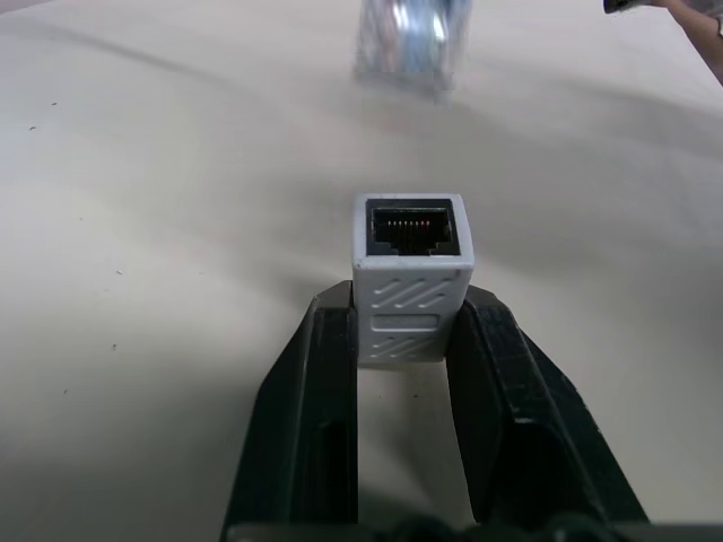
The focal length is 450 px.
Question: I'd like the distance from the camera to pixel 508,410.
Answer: It's about 6 centimetres away.

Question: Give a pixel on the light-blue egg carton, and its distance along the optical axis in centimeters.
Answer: I don't see the light-blue egg carton anywhere in the frame.

